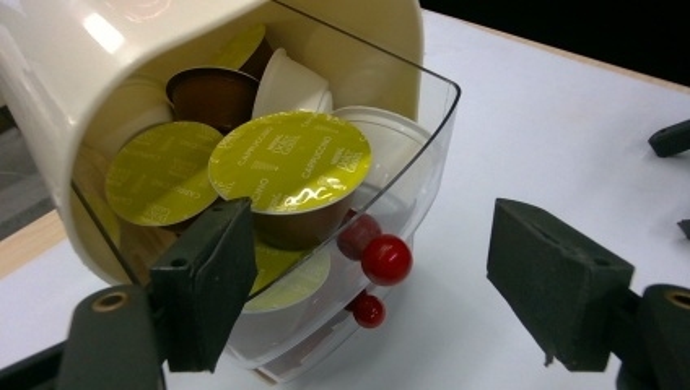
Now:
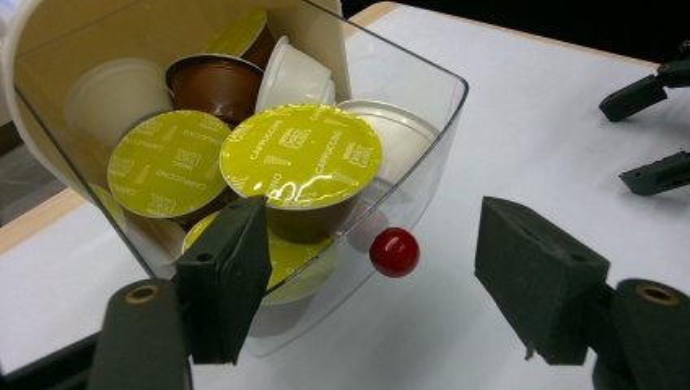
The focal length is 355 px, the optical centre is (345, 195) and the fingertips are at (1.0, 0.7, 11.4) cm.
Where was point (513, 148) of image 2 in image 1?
[554, 182]
